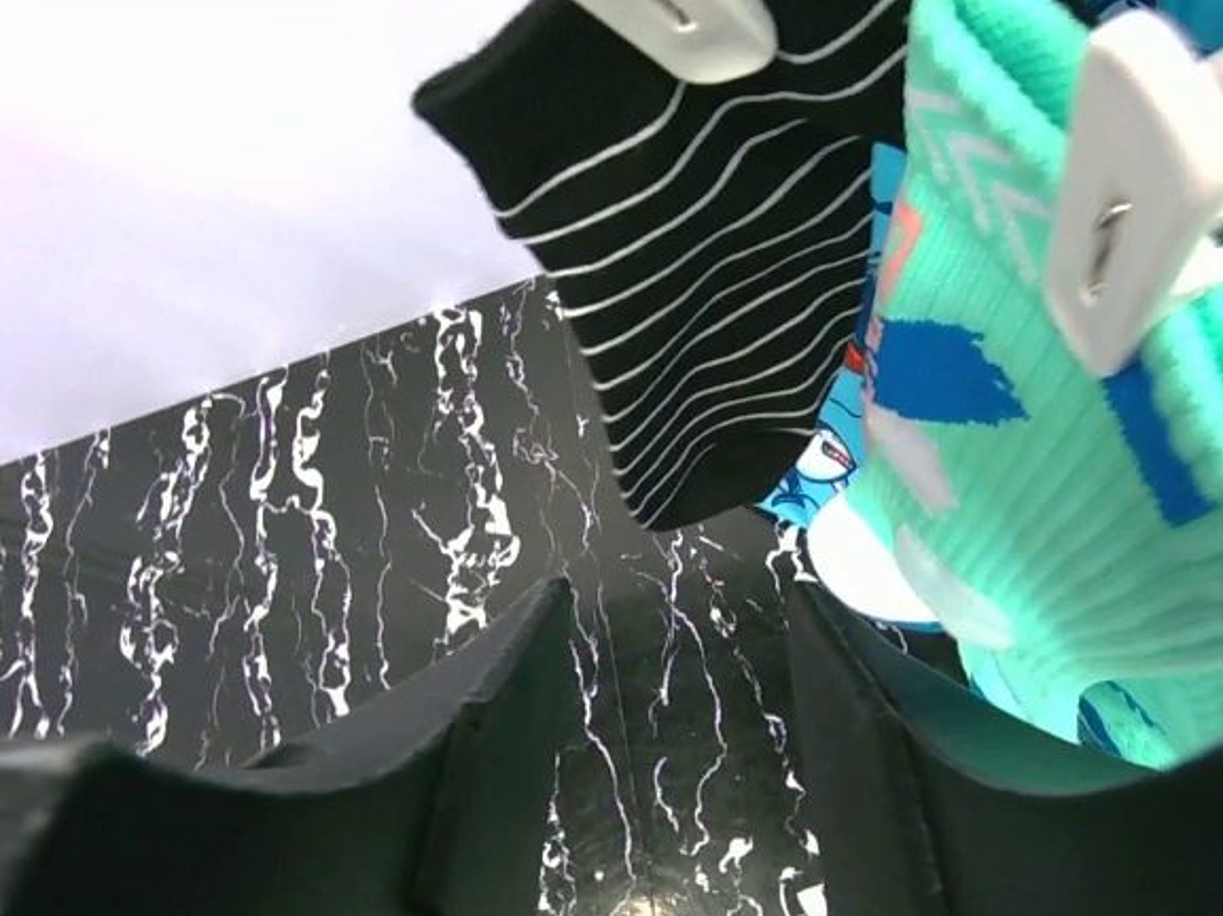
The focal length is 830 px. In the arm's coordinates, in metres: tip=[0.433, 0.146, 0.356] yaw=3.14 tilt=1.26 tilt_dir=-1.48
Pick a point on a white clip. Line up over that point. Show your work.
White clip: at (1209, 166)
Where the gripper would land: (864, 750)
Error right in the picture ~ 0.069 m
Error up in the picture ~ 0.011 m
Picture right, in the arm's axes = (cos(yaw), sin(yaw)) = (cos(3.14), sin(3.14)) = (-1.000, 0.002)
Picture up, in the arm's axes = (-sin(yaw), cos(yaw)) = (-0.002, -1.000)
Move = error right * picture right + error up * picture up = 0.069 * (-1.000, 0.002) + 0.011 * (-0.002, -1.000) = (-0.069, -0.011) m
New position = tip + move = (0.433, 0.146) + (-0.069, -0.011) = (0.364, 0.135) m
Length of the move = sqrt((-0.069)**2 + (-0.011)**2) = 0.070 m
Lined up to begin with (within 0.02 m)? 0.070 >= 0.02, so no
